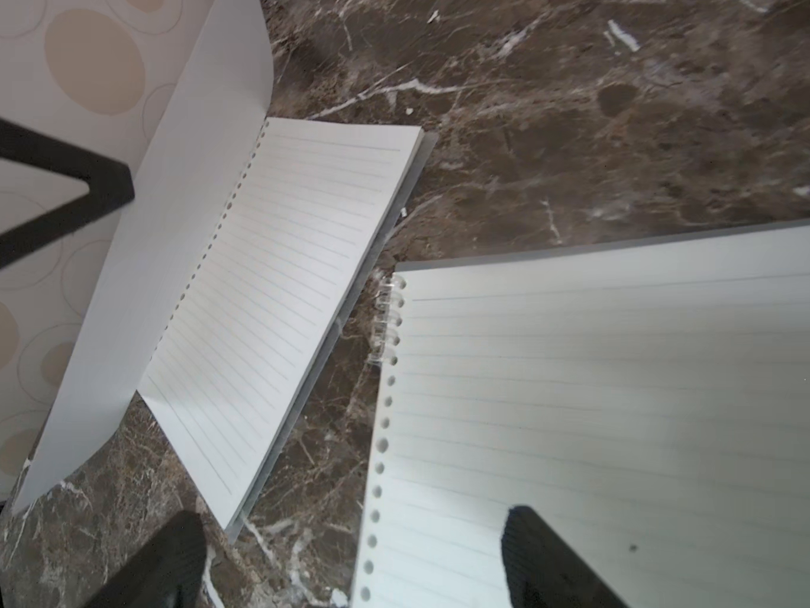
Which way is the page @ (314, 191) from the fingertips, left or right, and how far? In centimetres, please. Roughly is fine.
3 cm left
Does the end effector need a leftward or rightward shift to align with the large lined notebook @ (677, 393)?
Right
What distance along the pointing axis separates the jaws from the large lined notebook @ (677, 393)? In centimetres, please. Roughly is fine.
About 5 cm
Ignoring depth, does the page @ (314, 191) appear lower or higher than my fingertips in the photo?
Higher
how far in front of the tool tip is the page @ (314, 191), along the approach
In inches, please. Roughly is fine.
About 9 in
